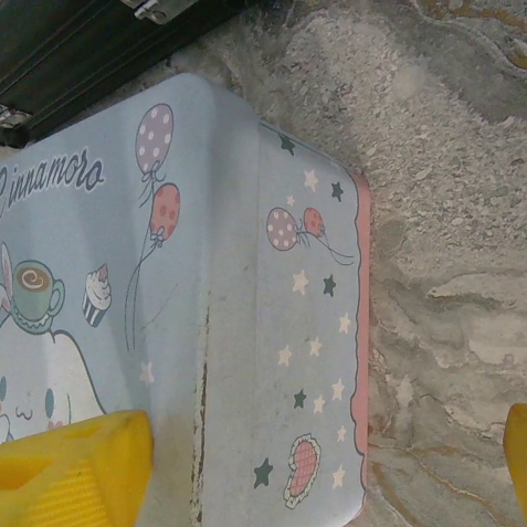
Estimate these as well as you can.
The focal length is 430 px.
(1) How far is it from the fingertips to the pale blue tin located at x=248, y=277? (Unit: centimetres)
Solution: Roughly 4 cm.
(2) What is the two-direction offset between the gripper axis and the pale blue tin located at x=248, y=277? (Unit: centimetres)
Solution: Left 2 cm, up 3 cm.
